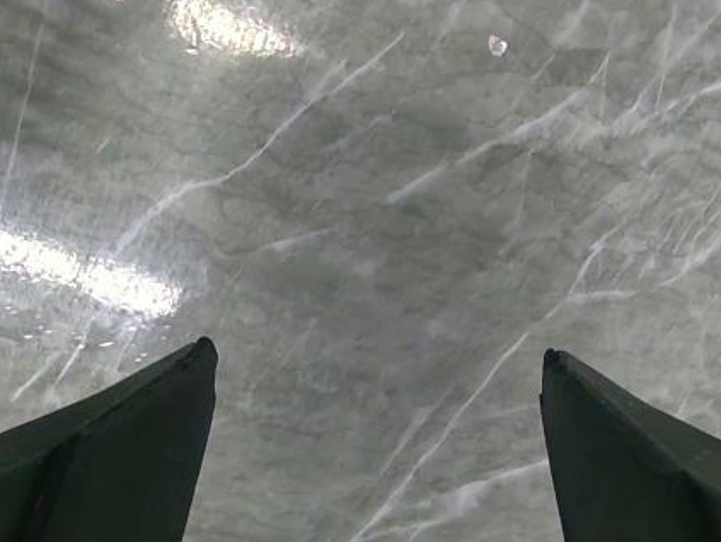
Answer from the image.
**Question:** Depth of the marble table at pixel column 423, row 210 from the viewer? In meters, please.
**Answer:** 0.244 meters

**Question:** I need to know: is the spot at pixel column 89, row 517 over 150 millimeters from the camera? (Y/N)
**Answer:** N

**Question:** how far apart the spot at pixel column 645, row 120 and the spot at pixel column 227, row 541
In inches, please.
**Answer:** 9.1 inches

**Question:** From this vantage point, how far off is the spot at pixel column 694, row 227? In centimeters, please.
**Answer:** 26.1 centimeters

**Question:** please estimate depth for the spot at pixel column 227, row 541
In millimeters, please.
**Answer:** 268 millimeters

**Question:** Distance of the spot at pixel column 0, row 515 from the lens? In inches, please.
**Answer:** 2.9 inches

